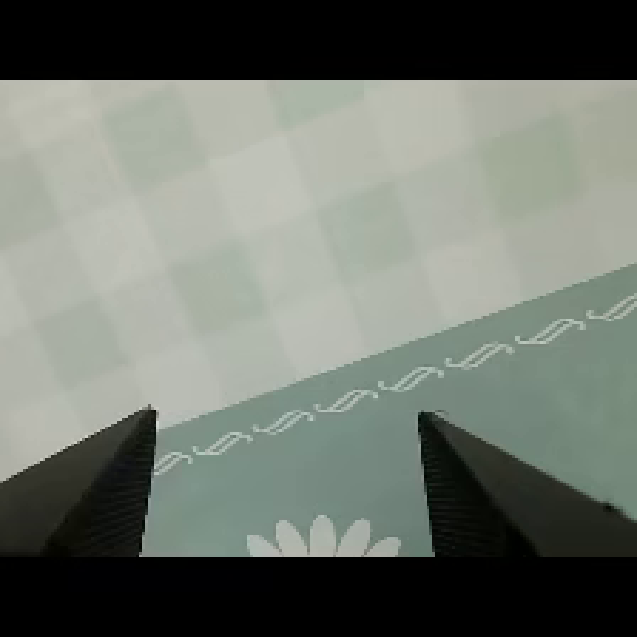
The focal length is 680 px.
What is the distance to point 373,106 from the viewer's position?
310 mm

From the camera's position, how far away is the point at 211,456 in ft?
1.196

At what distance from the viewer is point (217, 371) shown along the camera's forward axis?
1.154 ft

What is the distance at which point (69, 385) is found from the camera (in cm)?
36.2

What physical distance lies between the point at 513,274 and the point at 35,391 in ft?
0.830

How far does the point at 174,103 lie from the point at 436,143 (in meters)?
0.122

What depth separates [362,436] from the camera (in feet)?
1.161

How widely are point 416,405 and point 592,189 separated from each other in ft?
0.432

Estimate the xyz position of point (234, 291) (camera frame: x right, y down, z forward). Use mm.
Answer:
(-31, -19, 340)

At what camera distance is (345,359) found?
13.55 inches

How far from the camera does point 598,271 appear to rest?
1.054 feet

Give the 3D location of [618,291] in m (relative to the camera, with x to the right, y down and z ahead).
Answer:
(0.152, -0.018, 0.323)

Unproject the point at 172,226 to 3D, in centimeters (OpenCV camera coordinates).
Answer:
(-6.1, -5.1, 33.4)

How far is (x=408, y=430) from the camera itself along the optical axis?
35.1 cm

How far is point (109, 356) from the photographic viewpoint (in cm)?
35.5

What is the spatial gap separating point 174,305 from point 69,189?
0.076m

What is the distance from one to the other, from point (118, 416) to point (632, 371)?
0.859 feet

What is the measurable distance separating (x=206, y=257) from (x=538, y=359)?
0.561ft
